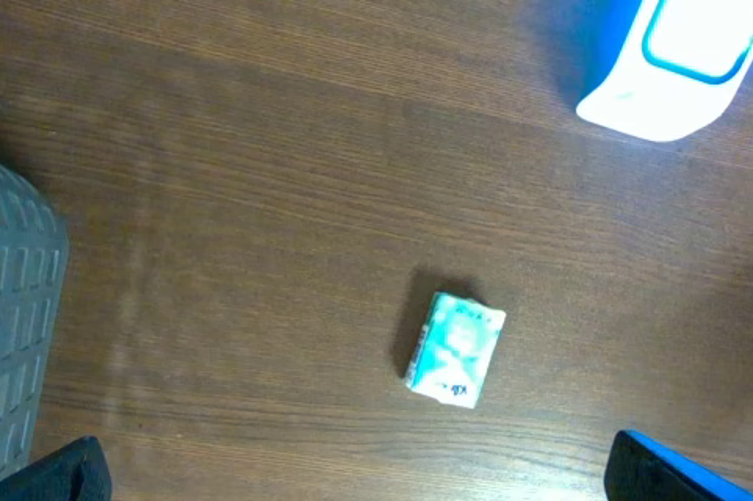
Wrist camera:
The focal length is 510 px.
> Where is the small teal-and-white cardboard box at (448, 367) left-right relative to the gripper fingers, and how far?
Right: 6.2 cm.
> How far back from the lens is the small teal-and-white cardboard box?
Approximately 37.2 cm.
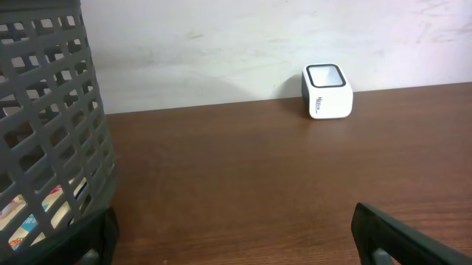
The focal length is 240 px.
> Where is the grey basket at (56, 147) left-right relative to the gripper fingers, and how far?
Left: 16.2 cm.
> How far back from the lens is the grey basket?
Approximately 21.3 cm.
